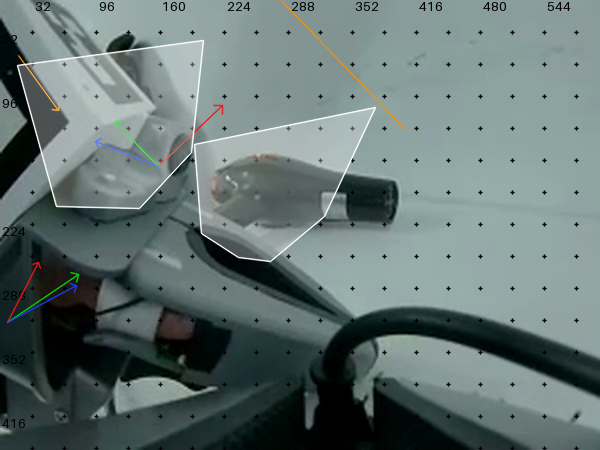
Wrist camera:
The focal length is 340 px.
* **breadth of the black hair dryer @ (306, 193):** 68 mm
